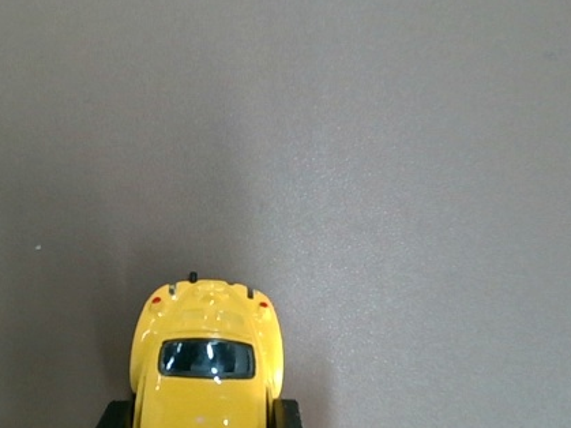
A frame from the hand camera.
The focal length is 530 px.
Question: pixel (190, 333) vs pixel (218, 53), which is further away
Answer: Pixel (218, 53).

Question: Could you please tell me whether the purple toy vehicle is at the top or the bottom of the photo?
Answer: The toy vehicle is at the bottom of the photo, but it is yellow rather than purple.

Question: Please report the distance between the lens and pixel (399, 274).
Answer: Looks like 0.178 metres.

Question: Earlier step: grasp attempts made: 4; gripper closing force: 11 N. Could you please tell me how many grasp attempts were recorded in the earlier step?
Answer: The earlier step recorded 4 grasp attempts.

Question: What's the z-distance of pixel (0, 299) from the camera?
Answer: 0.162 metres from the camera.

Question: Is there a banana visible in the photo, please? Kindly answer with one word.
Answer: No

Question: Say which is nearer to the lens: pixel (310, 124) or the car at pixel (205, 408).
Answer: The nearer one is the car at pixel (205, 408).

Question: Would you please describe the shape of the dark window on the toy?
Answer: The window is roughly a rectangle with rounded corners.

